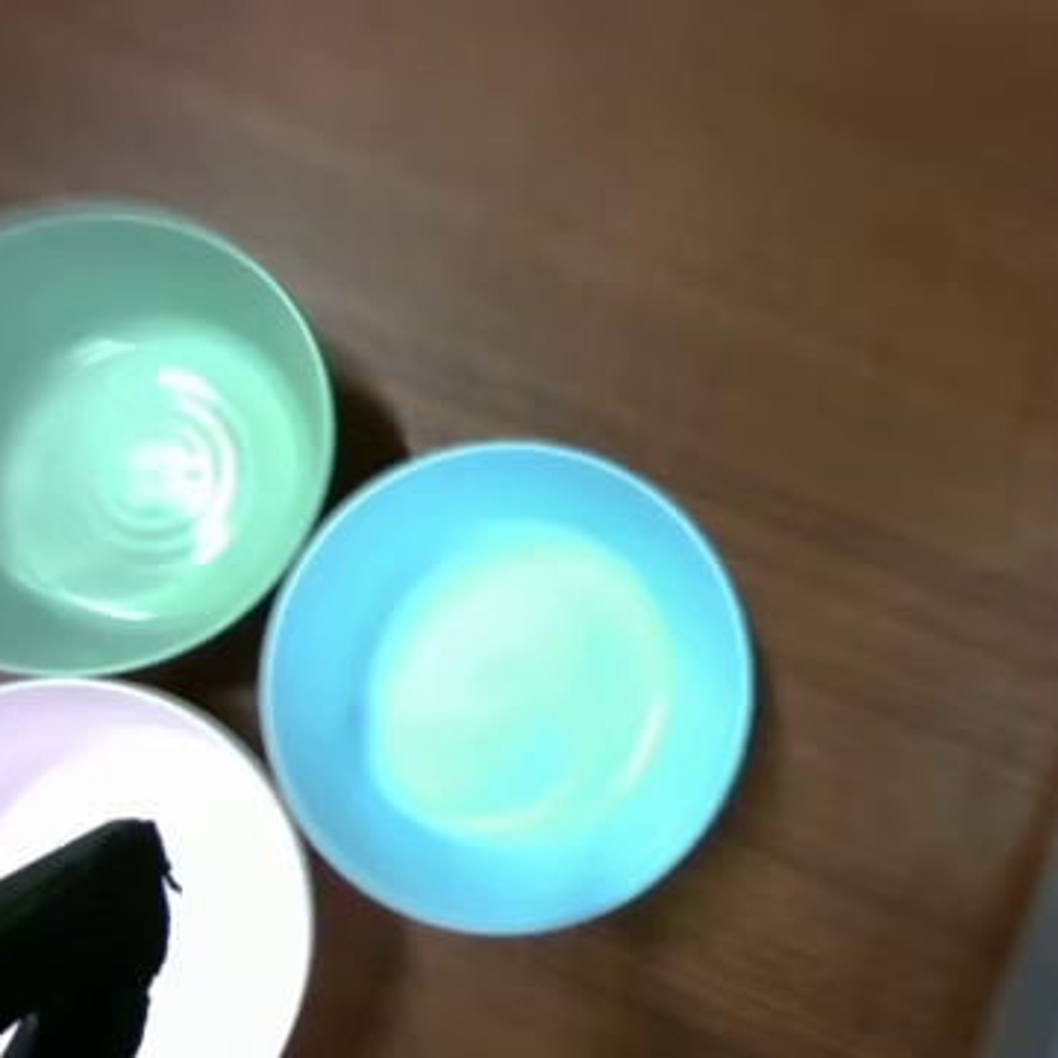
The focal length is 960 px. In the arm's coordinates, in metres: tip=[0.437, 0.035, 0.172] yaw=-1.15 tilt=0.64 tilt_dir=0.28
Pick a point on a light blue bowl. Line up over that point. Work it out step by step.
Light blue bowl: pixel (506, 656)
Going straight down, the gripper lands at: (561, 761)
Error right in the picture ≈ -0.016 m
Error up in the picture ≈ 0.030 m
Picture right, in the arm's axes = (cos(yaw), sin(yaw)) = (cos(-1.15), sin(-1.15)) = (0.408, -0.913)
Picture up, in the arm's axes = (-sin(yaw), cos(yaw)) = (0.913, 0.408)
Move = error right * picture right + error up * picture up = -0.016 * (0.408, -0.913) + 0.030 * (0.913, 0.408) = (0.021, 0.027) m
Goal = tip + move = (0.437, 0.035) + (0.021, 0.027) = (0.458, 0.062) m
Distance to move = sqrt(0.021^2 + 0.027^2) = 0.034 m
Lined up before moving (within 0.02 m)? 0.034 >= 0.02, so no
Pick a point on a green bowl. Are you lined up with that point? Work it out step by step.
Green bowl: pixel (77, 424)
Going straight down, the gripper lands at: (561, 761)
Error right in the picture ≈ -0.144 m
Error up in the picture ≈ 0.096 m
Picture right, in the arm's axes = (cos(yaw), sin(yaw)) = (cos(-1.15), sin(-1.15)) = (0.408, -0.913)
Picture up, in the arm's axes = (-sin(yaw), cos(yaw)) = (0.913, 0.408)
Move = error right * picture right + error up * picture up = -0.144 * (0.408, -0.913) + 0.096 * (0.913, 0.408) = (0.029, 0.171) m
Goal = tip + move = (0.437, 0.035) + (0.029, 0.171) = (0.466, 0.206) m
Distance to move = sqrt(0.029^2 + 0.171^2) = 0.173 m
Lined up (within 0.02 m)? 0.173 >= 0.02, so no
